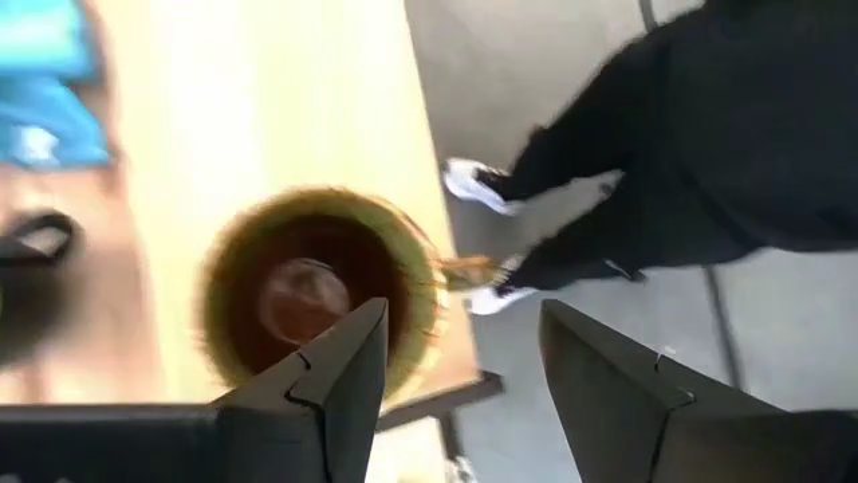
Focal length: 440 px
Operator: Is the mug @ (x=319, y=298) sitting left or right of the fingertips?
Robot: Confirmed: left.
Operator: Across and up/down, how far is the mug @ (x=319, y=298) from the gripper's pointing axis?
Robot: Move 8.1 cm to the left and 6.9 cm down.
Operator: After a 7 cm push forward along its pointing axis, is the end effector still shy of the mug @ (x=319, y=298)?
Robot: yep
